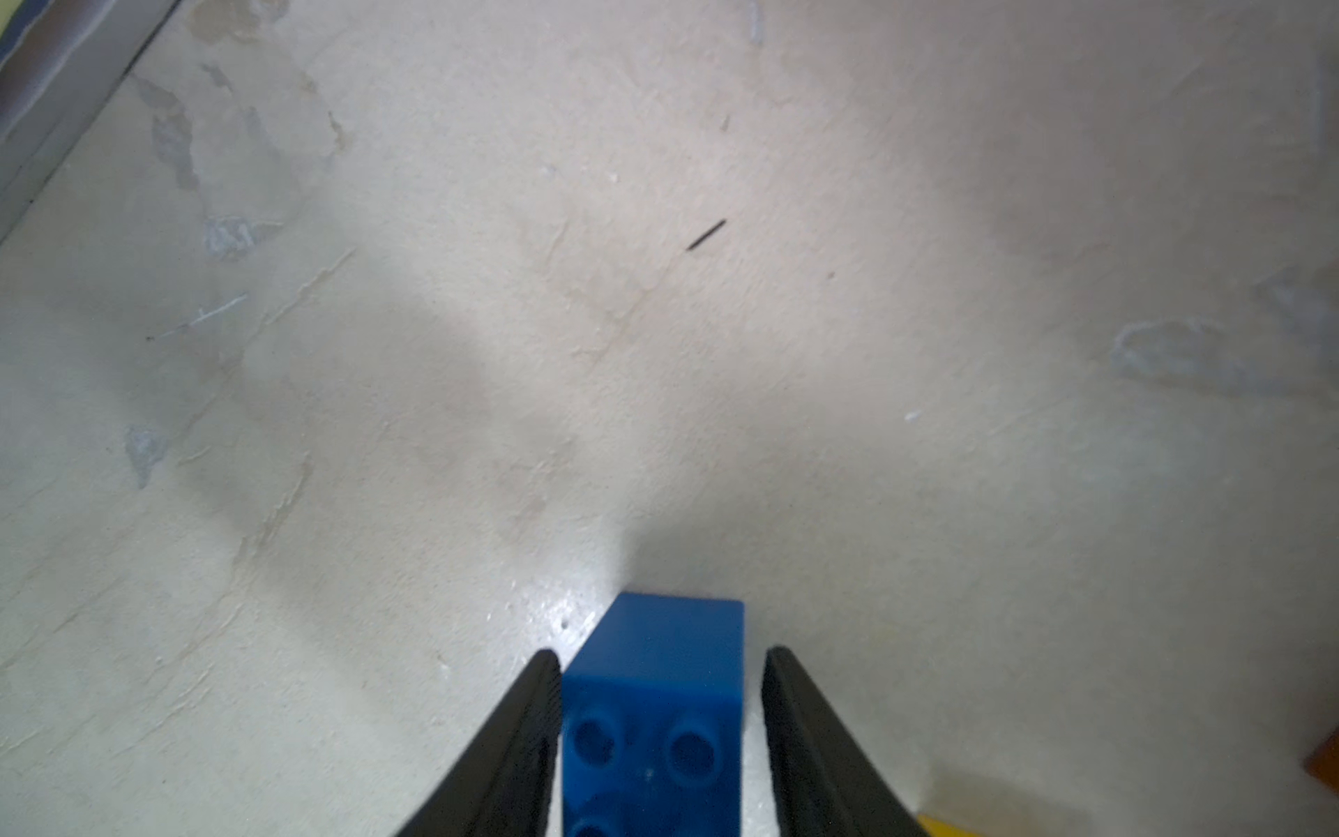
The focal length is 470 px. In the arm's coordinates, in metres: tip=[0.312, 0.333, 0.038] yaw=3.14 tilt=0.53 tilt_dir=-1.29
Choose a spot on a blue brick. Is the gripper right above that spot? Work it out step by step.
Blue brick: pixel (653, 702)
Where the gripper would land: (664, 683)
Offset right in the image ≈ 0.001 m
Offset up in the image ≈ 0.004 m
Image right, in the arm's axes = (cos(yaw), sin(yaw)) = (cos(3.14), sin(3.14)) = (-1.000, 0.002)
Image up, in the arm's axes = (-sin(yaw), cos(yaw)) = (-0.002, -1.000)
Move = offset right × image right + offset up × image up = 0.001 × (-1.000, 0.002) + 0.004 × (-0.002, -1.000) = (-0.001, -0.004) m
New position = tip + move = (0.312, 0.333) + (-0.001, -0.004) = (0.311, 0.329) m
Distance to move = √((-0.001)² + (-0.004)²) = 0.004 m
Lined up (within 0.02 m)? 0.004 < 0.02, so yes
